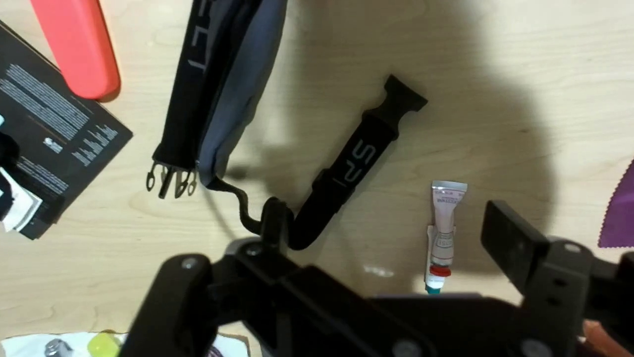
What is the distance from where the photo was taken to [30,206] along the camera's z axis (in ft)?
0.935

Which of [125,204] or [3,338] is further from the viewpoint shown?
[3,338]

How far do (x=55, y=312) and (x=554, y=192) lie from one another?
502 mm

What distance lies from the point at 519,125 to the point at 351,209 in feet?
0.484

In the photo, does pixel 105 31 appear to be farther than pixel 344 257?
No

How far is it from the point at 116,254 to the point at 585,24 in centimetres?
43.0

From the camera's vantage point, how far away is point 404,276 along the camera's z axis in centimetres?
34.4

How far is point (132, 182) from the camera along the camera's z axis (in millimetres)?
319

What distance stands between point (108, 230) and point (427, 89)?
1.017 feet

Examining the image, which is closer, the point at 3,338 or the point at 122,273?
the point at 122,273

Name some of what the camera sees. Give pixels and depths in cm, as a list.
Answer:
- black belt pouch (234, 85): 24.6 cm

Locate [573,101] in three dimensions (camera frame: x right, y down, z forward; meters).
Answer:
(0.188, -0.058, 0.269)

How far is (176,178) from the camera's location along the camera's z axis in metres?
0.312

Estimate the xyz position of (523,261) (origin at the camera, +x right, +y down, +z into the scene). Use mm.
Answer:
(73, 29, 130)

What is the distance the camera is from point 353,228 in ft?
1.067

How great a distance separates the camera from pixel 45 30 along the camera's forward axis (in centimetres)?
25.4

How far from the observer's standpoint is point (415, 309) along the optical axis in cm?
9.2

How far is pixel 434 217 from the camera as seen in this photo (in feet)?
1.039
